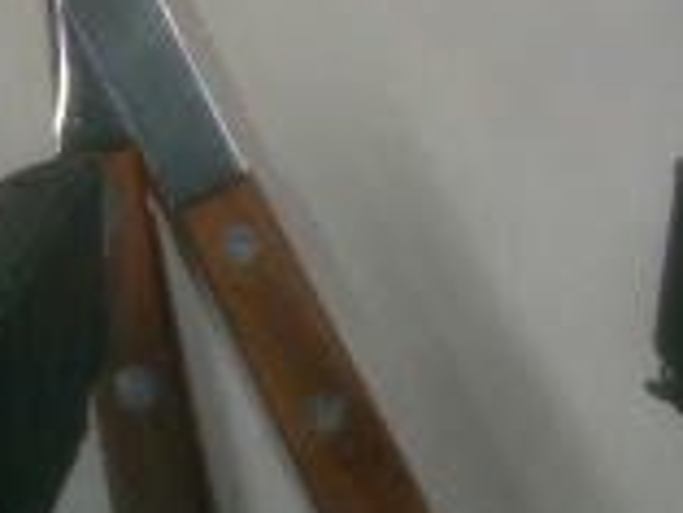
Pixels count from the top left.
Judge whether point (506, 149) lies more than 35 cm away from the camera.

Nope.

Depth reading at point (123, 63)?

Roughly 14.8 cm.

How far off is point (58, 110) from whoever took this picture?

Roughly 15.2 cm.

